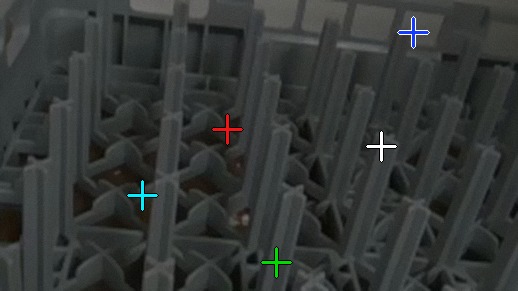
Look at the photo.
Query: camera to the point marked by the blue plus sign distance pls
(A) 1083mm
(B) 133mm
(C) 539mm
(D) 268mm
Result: C
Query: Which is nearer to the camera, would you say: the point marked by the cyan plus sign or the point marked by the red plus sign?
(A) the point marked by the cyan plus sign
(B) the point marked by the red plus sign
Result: A
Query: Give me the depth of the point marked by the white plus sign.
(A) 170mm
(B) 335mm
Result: B
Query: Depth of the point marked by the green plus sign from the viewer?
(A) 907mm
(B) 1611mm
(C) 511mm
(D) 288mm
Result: D
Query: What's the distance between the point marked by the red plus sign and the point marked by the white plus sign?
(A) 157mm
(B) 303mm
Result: A
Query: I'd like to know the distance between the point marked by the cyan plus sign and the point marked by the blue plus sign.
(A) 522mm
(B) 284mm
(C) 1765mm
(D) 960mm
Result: B
